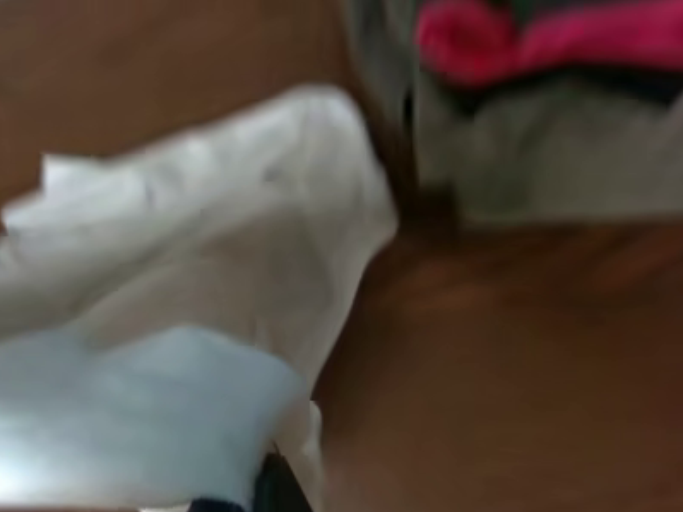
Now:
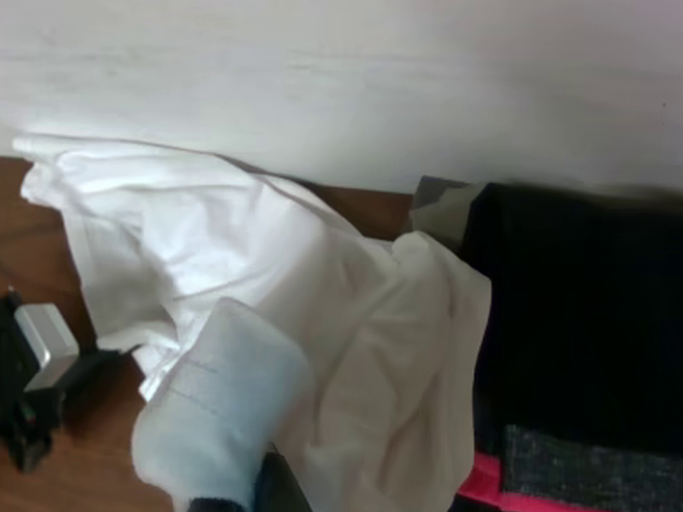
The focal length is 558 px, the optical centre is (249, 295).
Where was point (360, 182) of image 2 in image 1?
out of view
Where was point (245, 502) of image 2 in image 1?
on the gripper
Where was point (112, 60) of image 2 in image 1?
out of view
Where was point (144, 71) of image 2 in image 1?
out of view
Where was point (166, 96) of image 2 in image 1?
out of view
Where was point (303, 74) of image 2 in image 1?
out of view
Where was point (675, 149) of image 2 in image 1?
out of view
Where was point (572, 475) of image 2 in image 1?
out of view
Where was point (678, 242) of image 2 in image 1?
out of view
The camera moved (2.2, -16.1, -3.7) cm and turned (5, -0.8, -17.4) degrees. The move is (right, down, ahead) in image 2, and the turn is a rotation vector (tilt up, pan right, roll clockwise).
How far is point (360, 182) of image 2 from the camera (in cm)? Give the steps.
Match in image 1: out of view, so can't triangulate
Estimated depth ≈ 49.6 cm
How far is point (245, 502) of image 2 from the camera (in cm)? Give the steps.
Match in image 1: it moves with the camera, so can't triangulate
Estimated depth ≈ 7.9 cm
